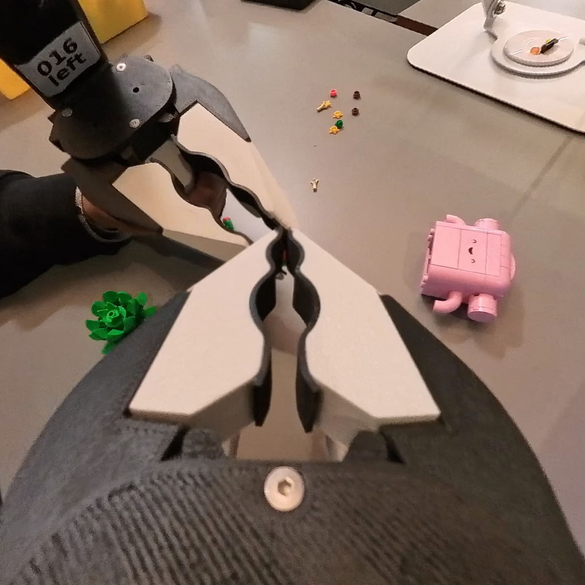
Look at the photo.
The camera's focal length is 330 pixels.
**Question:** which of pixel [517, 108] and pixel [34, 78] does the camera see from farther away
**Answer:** Pixel [517, 108] is the more distant one.

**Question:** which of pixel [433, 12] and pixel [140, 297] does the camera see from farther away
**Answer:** Pixel [433, 12] is the more distant one.

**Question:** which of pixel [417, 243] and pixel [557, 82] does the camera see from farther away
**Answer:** Pixel [557, 82] is the more distant one.

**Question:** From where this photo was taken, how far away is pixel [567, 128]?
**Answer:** Pixel [567, 128] sits about 29.0 centimetres away.

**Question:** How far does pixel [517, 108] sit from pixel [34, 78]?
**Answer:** Looks like 38.5 centimetres.

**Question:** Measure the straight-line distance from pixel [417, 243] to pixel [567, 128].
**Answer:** Around 18.7 centimetres, point to point.

